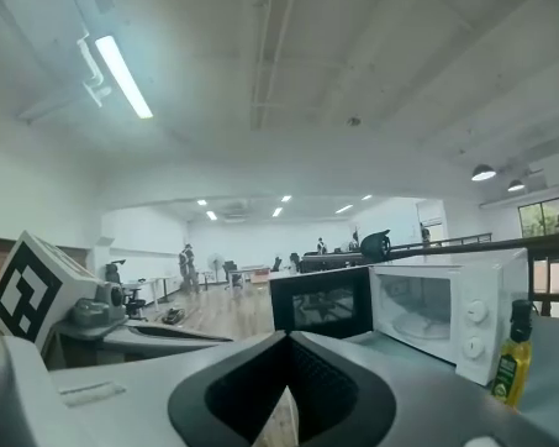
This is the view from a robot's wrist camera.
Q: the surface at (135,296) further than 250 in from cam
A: No.
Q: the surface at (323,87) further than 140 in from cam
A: No.
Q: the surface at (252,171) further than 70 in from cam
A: Yes.
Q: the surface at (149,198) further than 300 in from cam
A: No.
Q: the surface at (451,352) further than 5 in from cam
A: Yes.
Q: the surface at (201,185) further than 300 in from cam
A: No.
